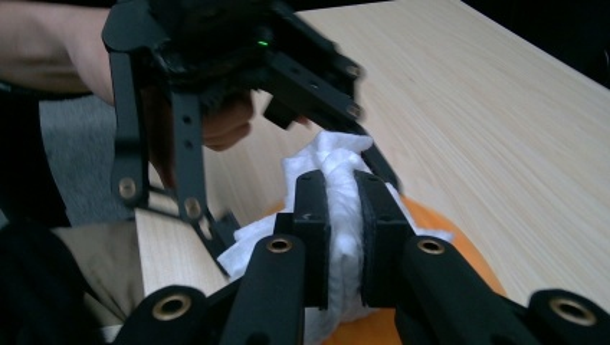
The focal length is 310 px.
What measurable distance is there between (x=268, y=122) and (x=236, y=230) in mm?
232

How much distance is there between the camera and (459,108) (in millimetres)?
377

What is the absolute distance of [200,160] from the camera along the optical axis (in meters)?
0.120

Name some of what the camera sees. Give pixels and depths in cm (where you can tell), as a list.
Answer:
- bunched white wipe [338,161]
- desk [491,101]: 39.2 cm
- orange ball [466,245]

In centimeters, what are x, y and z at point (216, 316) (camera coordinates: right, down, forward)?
(-1.7, 2.8, 6.1)

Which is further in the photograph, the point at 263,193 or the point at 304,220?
the point at 263,193

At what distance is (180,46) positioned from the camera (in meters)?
0.127

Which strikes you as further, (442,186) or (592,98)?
(592,98)

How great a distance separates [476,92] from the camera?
403mm

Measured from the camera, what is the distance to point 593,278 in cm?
24.5

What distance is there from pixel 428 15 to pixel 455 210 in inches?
16.55

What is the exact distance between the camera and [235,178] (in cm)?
28.6

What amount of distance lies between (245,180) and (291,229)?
216mm

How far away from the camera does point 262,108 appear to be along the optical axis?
0.346 metres

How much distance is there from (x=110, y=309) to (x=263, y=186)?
182 millimetres

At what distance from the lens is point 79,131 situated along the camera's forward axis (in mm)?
1263

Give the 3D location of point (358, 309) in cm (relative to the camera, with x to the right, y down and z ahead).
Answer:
(1.5, 3.7, 8.4)

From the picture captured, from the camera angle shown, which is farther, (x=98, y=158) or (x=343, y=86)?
(x=98, y=158)
